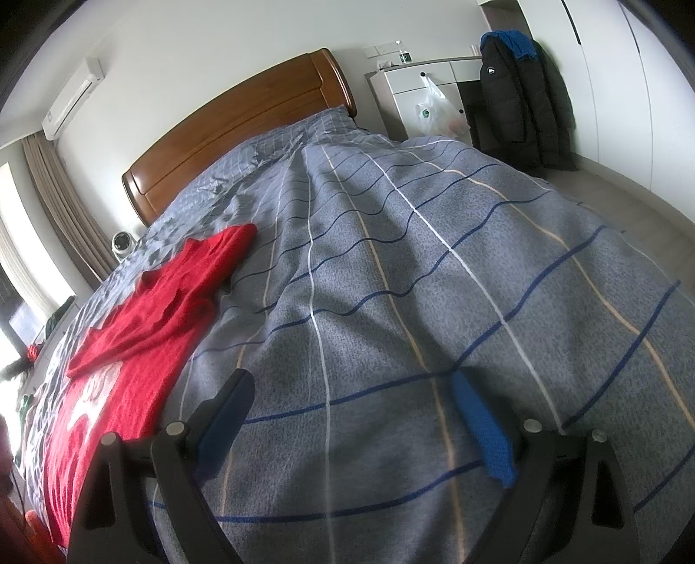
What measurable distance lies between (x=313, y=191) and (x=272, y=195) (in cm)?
11.8

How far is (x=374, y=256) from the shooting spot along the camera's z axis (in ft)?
0.535

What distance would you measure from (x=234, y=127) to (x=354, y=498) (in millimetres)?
1825

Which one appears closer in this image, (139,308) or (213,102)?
(139,308)

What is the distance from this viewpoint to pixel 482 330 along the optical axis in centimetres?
10.1

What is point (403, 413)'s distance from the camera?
92 mm

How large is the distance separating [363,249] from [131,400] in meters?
0.216

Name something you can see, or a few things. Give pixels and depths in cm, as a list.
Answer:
- white cabinet [416, 90]: 106.2 cm
- wooden headboard [243, 126]: 130.1 cm
- dark coat [516, 95]: 87.7 cm
- bedcover [413, 282]: 14.0 cm

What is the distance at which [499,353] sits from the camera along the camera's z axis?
9.2 centimetres

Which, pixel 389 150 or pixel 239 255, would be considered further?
pixel 389 150

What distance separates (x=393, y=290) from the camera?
139mm

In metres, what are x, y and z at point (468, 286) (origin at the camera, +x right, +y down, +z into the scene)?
(0.055, -0.006, 0.119)

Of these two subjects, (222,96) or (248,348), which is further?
(222,96)

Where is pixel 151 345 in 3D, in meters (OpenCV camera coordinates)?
(-0.190, 0.044, 0.199)

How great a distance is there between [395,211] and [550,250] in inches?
4.85

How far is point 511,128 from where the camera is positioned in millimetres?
1013

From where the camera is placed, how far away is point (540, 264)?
0.098m

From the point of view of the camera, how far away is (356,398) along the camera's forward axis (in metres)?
0.104
